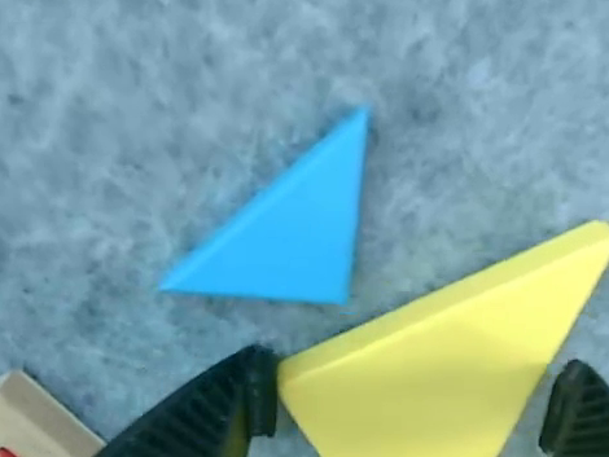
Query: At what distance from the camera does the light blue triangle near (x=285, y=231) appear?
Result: 3.9 inches
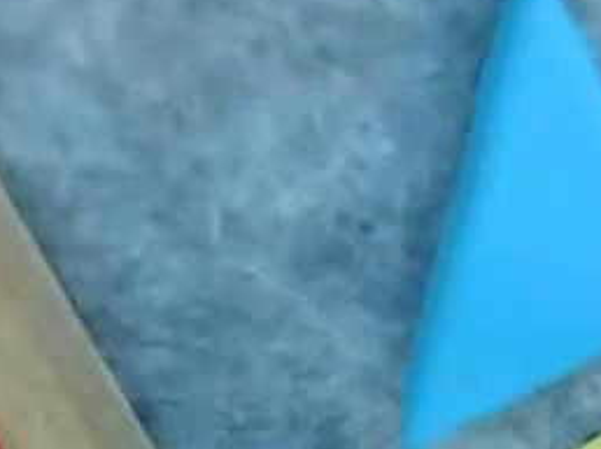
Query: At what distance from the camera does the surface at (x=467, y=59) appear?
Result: 3.5 inches
